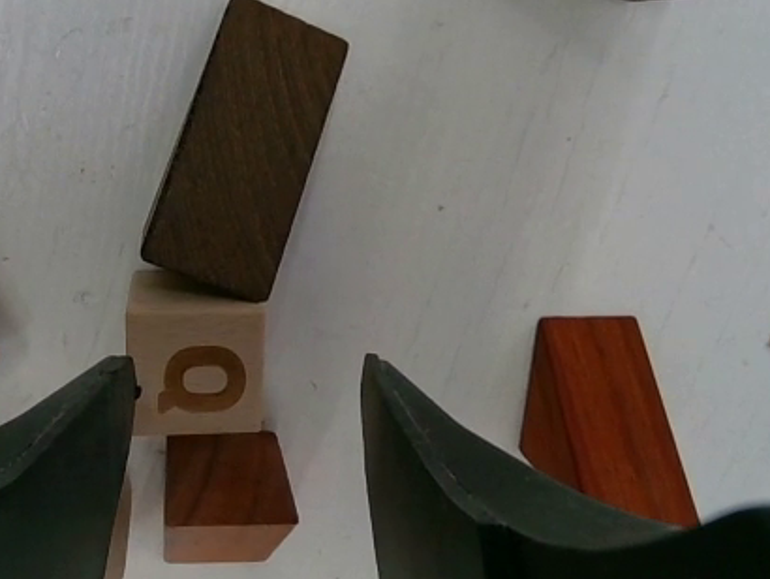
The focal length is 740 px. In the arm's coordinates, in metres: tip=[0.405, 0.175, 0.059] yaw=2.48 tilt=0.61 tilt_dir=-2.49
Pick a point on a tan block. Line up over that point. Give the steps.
Tan block: pixel (194, 343)
Going straight down, the gripper lands at: (237, 347)
Offset right in the picture ≈ -0.009 m
Offset up in the picture ≈ 0.002 m
Picture right, in the arm's axes = (cos(yaw), sin(yaw)) = (cos(2.48), sin(2.48)) = (-0.789, 0.614)
Picture up, in the arm's axes = (-sin(yaw), cos(yaw)) = (-0.614, -0.789)
Move = offset right * picture right + offset up * picture up = -0.009 * (-0.789, 0.614) + 0.002 * (-0.614, -0.789) = (0.006, -0.007) m
Goal = tip + move = (0.405, 0.175) + (0.006, -0.007) = (0.411, 0.168) m
Length of the move = sqrt(0.006^2 + (-0.007)^2) = 0.009 m
Lined up before the move (within 0.02 m)? 0.009 < 0.02, so yes
